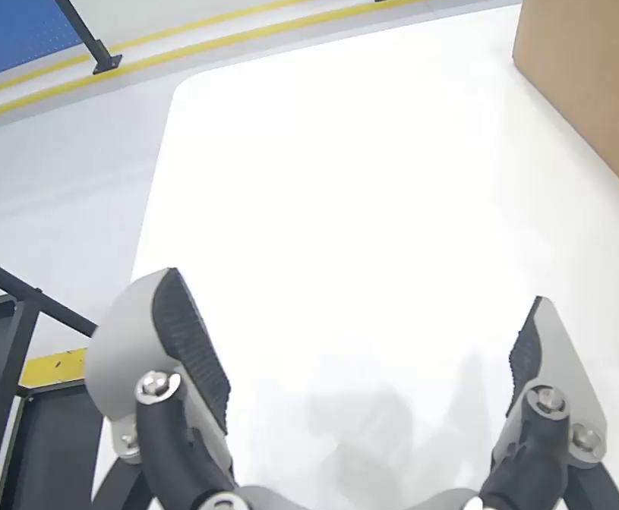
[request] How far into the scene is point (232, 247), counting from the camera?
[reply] 10.6 inches
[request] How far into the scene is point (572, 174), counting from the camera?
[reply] 9.0 inches
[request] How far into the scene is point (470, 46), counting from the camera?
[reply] 13.5 inches
